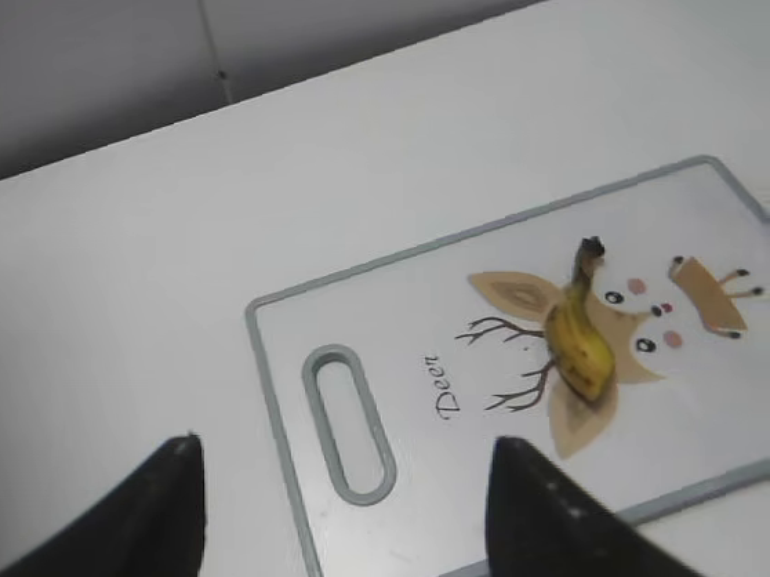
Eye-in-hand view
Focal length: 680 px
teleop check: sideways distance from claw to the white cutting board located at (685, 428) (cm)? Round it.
20 right
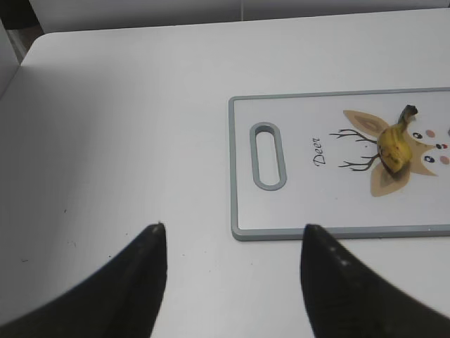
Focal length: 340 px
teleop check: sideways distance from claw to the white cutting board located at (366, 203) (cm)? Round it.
15 right
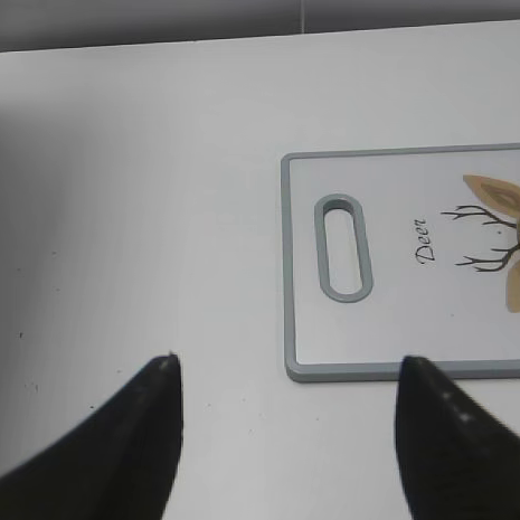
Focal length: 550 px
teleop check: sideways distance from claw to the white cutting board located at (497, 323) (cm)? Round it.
15 right
